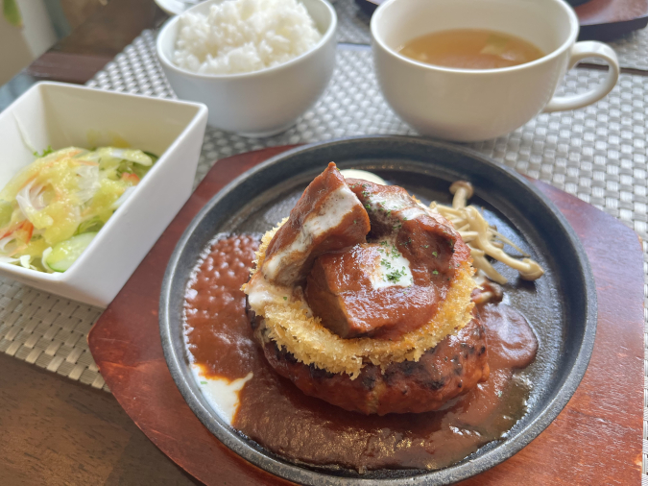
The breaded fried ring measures 8.9 centimetres across.
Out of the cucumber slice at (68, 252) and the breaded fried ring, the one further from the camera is the cucumber slice.
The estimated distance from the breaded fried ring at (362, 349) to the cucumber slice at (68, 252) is 18.4 centimetres.
